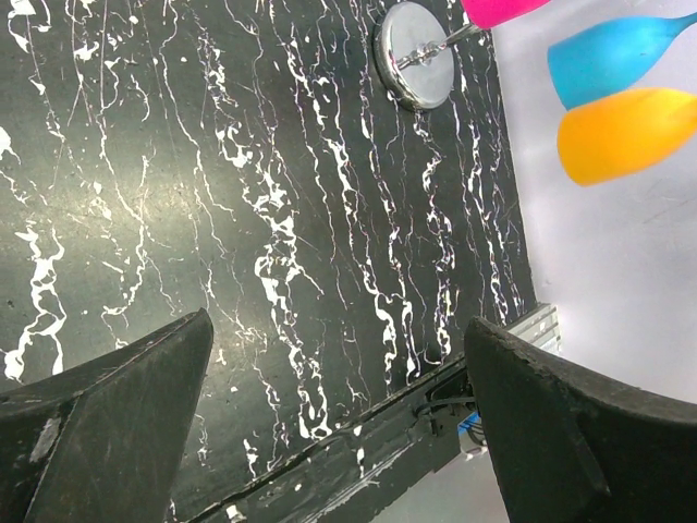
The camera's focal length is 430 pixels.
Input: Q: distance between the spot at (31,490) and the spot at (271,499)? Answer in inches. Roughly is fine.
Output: 17 inches
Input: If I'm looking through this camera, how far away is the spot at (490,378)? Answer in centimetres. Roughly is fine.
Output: 12 centimetres
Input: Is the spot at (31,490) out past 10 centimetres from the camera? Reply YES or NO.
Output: NO
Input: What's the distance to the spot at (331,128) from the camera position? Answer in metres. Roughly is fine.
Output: 0.50 metres
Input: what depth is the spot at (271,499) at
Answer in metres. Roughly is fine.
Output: 0.44 metres
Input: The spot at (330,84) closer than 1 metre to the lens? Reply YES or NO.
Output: YES
